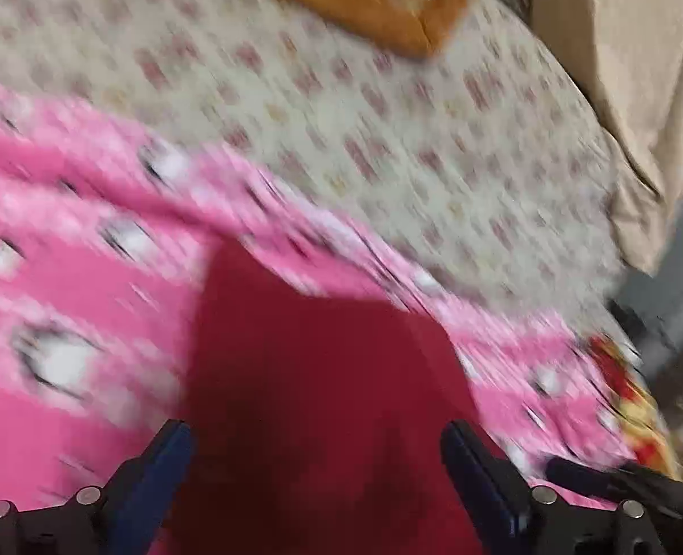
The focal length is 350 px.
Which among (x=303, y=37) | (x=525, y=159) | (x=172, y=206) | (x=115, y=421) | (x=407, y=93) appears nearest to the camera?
(x=115, y=421)

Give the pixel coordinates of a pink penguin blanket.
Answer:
(4, 298)

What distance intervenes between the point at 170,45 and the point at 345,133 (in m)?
0.231

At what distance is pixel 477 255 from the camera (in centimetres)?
47.5

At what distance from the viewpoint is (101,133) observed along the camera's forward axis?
0.252 metres

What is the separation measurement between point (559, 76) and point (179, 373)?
2.295ft

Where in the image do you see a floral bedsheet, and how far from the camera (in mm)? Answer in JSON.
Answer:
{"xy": [375, 133], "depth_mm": 411}

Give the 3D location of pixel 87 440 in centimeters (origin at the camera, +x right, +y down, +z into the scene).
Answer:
(-11.7, 7.1, 11.8)

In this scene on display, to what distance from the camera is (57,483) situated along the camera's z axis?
0.303ft

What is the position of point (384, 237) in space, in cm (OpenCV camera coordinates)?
(4.8, -4.5, 39.3)

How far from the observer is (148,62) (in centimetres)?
28.8

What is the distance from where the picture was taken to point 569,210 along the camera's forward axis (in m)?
0.569

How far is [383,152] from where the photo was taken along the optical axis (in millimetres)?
415

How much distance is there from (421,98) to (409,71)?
1.64 inches

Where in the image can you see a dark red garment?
[318,429]

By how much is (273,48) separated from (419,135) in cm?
21.4

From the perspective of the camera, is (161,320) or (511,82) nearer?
(161,320)

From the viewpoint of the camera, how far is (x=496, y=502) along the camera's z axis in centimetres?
6.6

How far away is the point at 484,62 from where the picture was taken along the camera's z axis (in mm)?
414

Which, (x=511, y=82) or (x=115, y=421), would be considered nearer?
(x=115, y=421)
